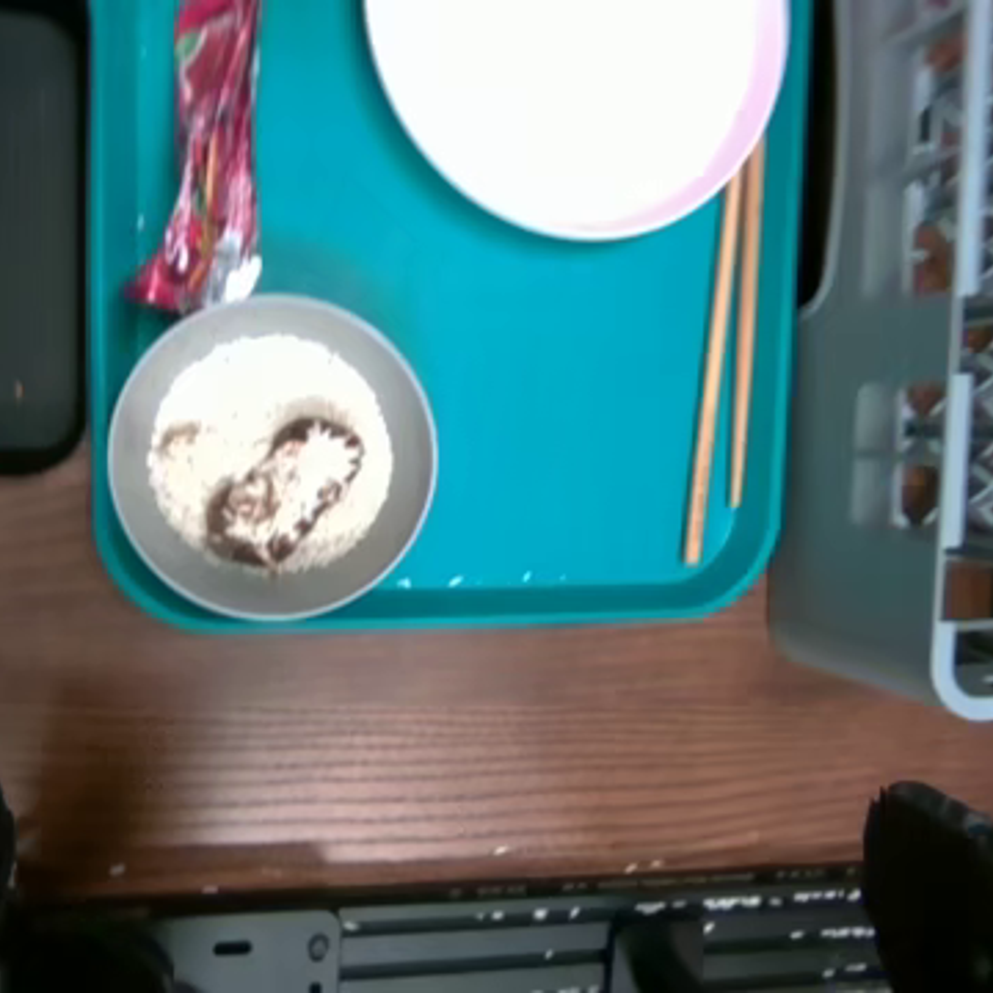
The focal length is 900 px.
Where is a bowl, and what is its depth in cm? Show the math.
Location: (252, 594)
Endpoints: (108, 457), (434, 457)
Apparent size = 434 - 108 = 326 px
Real size ~ 12.1 cm
Distance from the camera = focal length * real size / apparent size = 900 * 12.1 / 326 = 33.4 cm
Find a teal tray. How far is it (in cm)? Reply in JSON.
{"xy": [544, 329], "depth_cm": 39.8}
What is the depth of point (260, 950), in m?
0.370
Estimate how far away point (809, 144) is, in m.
0.412
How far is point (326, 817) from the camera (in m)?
0.396
